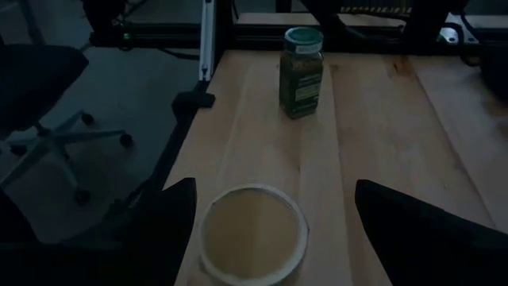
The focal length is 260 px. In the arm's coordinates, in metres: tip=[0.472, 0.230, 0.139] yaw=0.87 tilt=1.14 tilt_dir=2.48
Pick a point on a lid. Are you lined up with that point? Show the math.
Lid: pixel (302, 36)
Spot straight below the gripper: (282, 232)
Offset right in the image ≈ 0.037 m
Offset up in the image ≈ 0.226 m
Image right, in the arm's axes = (cos(yaw), sin(yaw)) = (cos(0.87), sin(0.87)) = (0.645, 0.764)
Image up, in the arm's axes = (-sin(yaw), cos(yaw)) = (-0.764, 0.645)
Move = offset right · image right + offset up · image up = 0.037 · (0.645, 0.764) + 0.226 · (-0.764, 0.645) = (-0.149, 0.174) m
New position = tip + move = (0.472, 0.230) + (-0.149, 0.174) = (0.323, 0.404) m
Distance to move = √((-0.149)² + 0.174²) = 0.229 m
Lined up (within 0.02 m)? 0.229 ≥ 0.02, so no
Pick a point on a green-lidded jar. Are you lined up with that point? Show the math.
Green-lidded jar: pixel (300, 76)
Spot straight below the gripper: (282, 232)
Offset right in the image ≈ 0.034 m
Offset up in the image ≈ 0.208 m
Image right, in the arm's axes = (cos(yaw), sin(yaw)) = (cos(0.87), sin(0.87)) = (0.645, 0.764)
Image up, in the arm's axes = (-sin(yaw), cos(yaw)) = (-0.764, 0.645)
Move = offset right · image right + offset up · image up = 0.034 · (0.645, 0.764) + 0.208 · (-0.764, 0.645) = (-0.137, 0.160) m
New position = tip + move = (0.472, 0.230) + (-0.137, 0.160) = (0.335, 0.390) m
Distance to move = √((-0.137)² + 0.160²) = 0.211 m
Lined up (within 0.02 m)? 0.211 ≥ 0.02, so no
